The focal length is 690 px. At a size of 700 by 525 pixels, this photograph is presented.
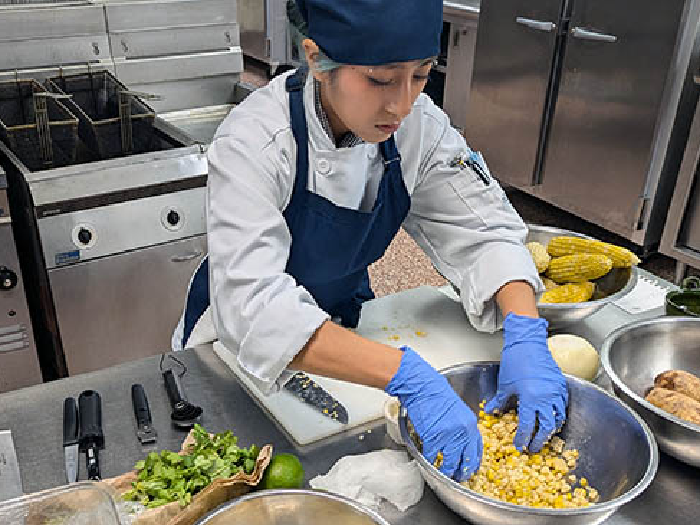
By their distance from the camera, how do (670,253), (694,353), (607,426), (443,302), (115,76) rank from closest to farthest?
(607,426)
(694,353)
(443,302)
(115,76)
(670,253)

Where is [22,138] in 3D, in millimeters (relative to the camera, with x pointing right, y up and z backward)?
(-1082, 408, -2253)

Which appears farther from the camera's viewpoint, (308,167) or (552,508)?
(308,167)

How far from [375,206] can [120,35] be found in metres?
1.81

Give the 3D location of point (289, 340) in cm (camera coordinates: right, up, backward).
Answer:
(-9, -12, -105)

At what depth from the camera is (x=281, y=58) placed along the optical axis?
20.1 feet

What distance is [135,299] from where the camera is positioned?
7.56ft

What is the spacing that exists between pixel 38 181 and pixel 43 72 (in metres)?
0.76

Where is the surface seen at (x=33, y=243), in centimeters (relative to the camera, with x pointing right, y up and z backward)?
(-98, 6, -211)

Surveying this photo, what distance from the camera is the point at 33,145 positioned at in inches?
88.8

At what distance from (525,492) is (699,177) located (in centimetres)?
270

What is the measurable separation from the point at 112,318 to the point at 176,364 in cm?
107

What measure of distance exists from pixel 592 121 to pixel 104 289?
250 cm

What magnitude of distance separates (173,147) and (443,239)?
3.98ft

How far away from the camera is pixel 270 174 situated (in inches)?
46.4

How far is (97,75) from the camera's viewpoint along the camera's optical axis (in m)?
2.61

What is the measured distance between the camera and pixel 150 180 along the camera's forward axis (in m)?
2.16

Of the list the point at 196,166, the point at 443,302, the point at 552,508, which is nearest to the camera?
the point at 552,508

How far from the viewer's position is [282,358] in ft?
3.45

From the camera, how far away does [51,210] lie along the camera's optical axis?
2008 millimetres

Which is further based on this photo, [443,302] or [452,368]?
[443,302]

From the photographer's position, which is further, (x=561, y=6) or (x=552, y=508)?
(x=561, y=6)

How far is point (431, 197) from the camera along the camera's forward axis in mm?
1451
